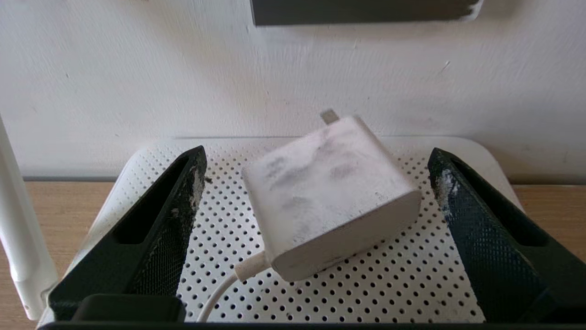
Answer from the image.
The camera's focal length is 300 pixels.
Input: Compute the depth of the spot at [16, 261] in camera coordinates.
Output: about 155 mm
